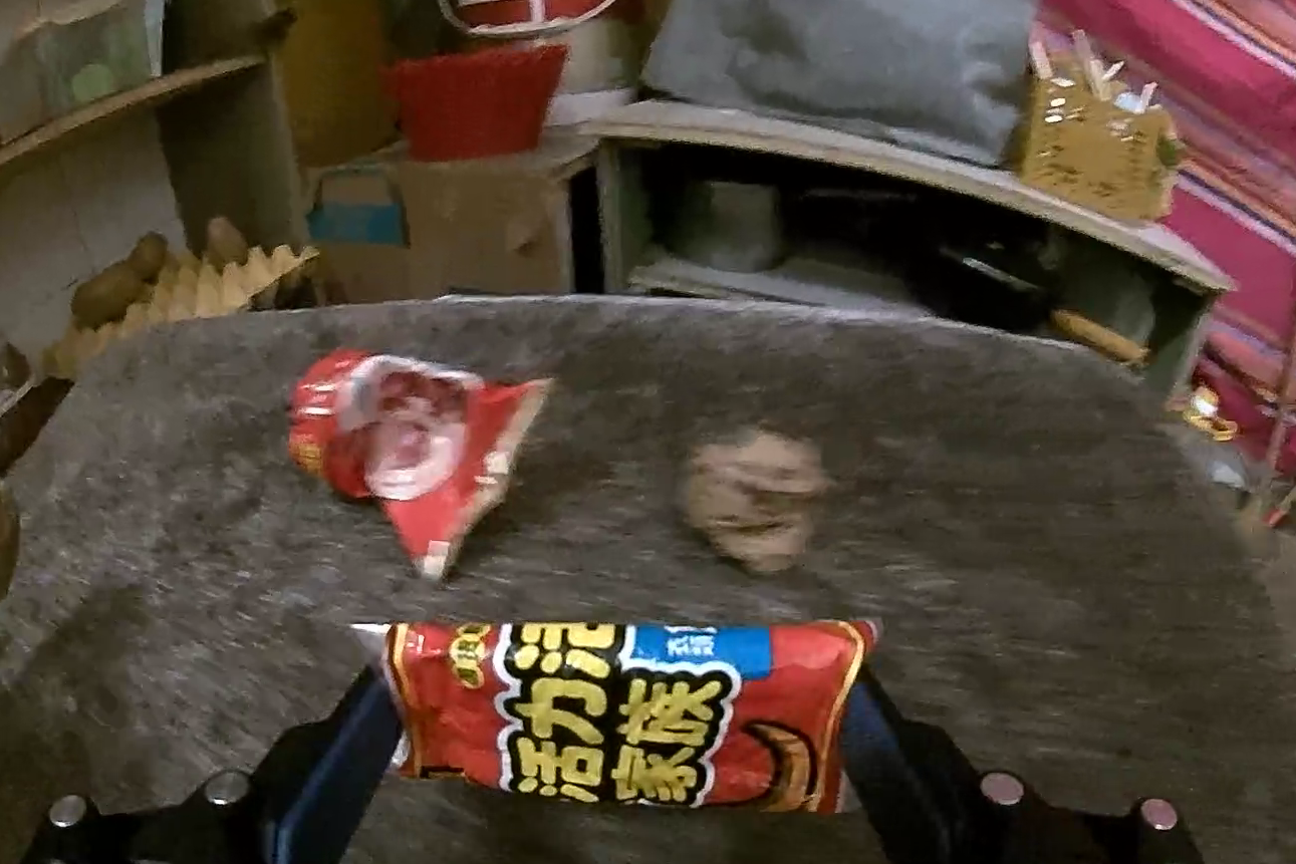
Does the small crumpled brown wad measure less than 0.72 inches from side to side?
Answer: no
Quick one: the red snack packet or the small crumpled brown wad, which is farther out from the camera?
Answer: the small crumpled brown wad
